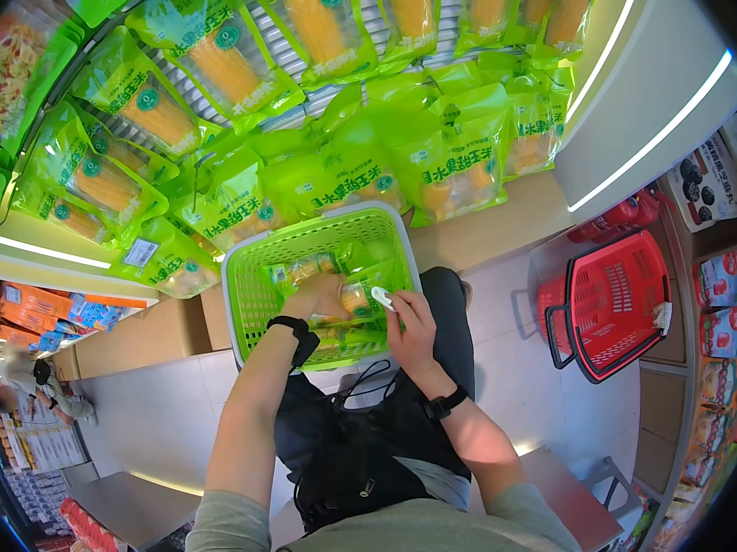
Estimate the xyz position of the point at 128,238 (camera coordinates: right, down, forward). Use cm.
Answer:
(-41.0, -6.0, 35.1)

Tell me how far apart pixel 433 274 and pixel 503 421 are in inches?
34.56

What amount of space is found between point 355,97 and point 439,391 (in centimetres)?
51.6

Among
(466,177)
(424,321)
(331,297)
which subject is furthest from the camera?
(331,297)

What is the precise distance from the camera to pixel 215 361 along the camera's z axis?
120.6 centimetres

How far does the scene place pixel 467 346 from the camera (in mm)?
539

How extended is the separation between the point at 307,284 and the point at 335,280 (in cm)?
6.1

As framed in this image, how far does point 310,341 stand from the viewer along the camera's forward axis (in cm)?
49.2

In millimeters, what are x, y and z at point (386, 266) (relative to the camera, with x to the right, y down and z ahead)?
(39, -21, 604)

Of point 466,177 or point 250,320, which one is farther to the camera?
point 250,320

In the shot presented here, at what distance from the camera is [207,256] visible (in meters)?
0.569

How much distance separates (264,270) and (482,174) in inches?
21.01

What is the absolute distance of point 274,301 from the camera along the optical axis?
0.688 meters

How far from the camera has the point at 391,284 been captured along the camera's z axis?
585 millimetres

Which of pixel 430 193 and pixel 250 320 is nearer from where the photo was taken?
pixel 430 193

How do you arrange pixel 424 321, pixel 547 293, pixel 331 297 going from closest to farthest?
pixel 424 321 < pixel 331 297 < pixel 547 293

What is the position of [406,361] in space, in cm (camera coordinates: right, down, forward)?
(5.8, 13.0, 41.6)

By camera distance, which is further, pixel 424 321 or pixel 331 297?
pixel 331 297

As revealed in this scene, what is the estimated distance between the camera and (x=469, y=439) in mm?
377

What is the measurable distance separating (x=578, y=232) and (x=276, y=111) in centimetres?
121.3

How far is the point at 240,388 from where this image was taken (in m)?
0.315

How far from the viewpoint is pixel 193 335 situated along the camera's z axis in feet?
2.602

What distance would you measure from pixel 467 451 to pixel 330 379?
0.754 metres
